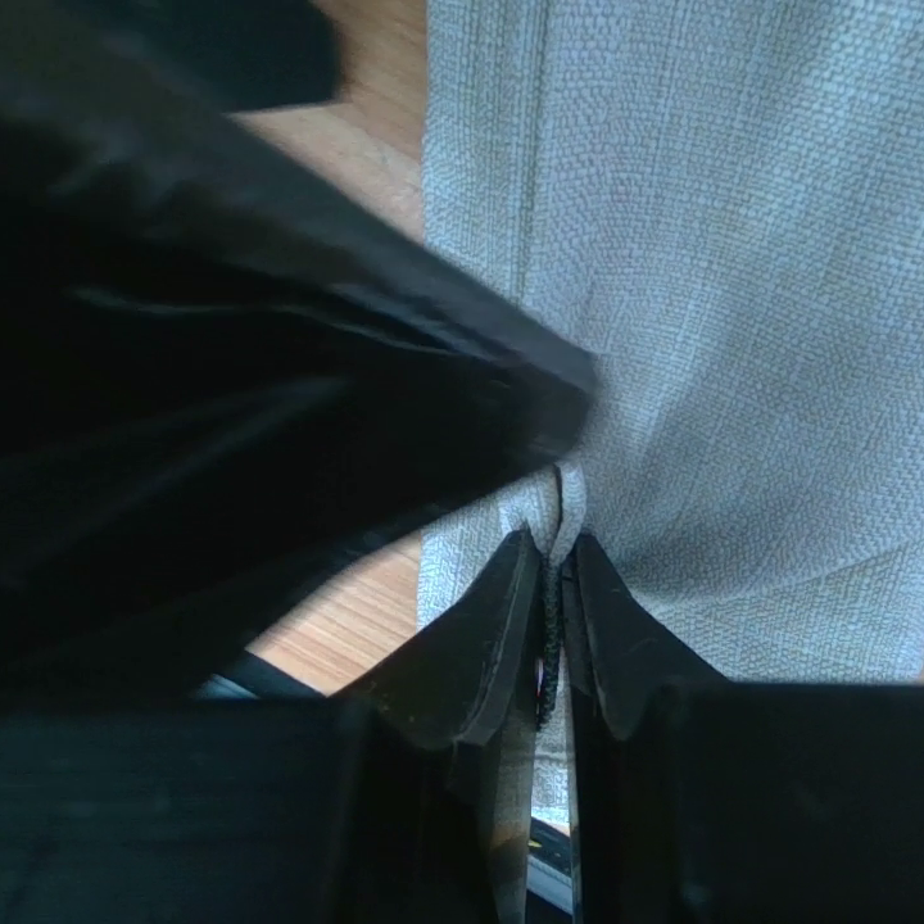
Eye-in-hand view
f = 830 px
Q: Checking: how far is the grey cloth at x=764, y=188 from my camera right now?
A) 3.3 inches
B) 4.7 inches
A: B
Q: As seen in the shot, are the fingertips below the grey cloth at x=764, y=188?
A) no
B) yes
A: B
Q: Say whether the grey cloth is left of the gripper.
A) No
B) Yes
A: A
